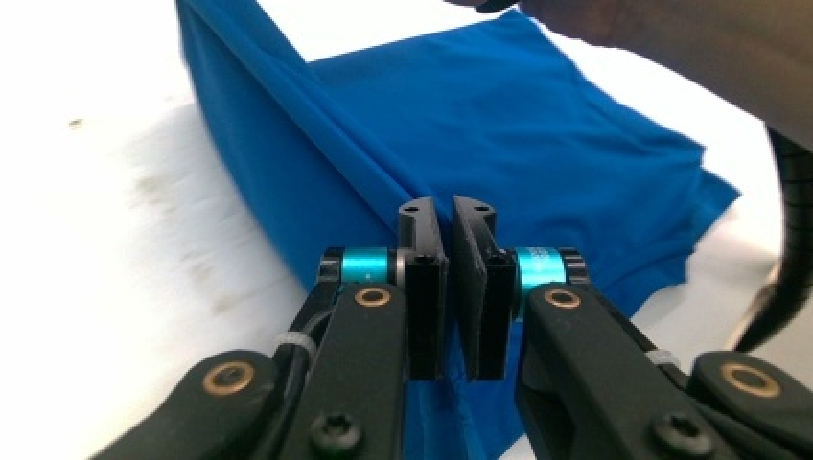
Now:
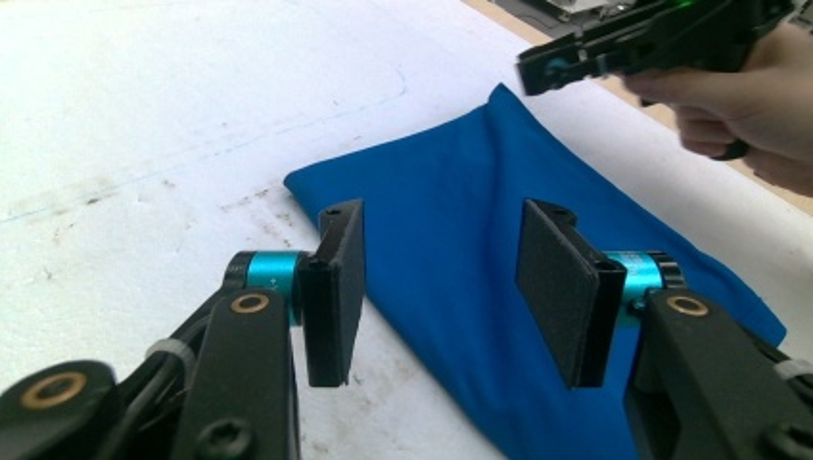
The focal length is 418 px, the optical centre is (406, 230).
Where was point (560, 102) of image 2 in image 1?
hidden
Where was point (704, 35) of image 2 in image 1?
out of view
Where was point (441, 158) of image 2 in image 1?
[473, 50]
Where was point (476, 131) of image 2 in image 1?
[505, 32]
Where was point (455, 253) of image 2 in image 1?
[481, 119]
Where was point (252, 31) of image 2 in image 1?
out of view
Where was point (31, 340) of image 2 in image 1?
[160, 137]
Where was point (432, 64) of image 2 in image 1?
out of view
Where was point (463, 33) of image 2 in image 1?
out of view
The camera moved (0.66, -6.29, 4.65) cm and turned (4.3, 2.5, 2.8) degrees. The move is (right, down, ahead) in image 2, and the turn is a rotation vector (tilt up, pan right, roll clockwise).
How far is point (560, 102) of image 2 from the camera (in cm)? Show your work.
Match in image 1: hidden, so can't triangulate
Estimated depth ≈ 37.3 cm
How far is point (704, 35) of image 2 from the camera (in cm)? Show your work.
Match in image 1: out of view, so can't triangulate
Estimated depth ≈ 21.8 cm
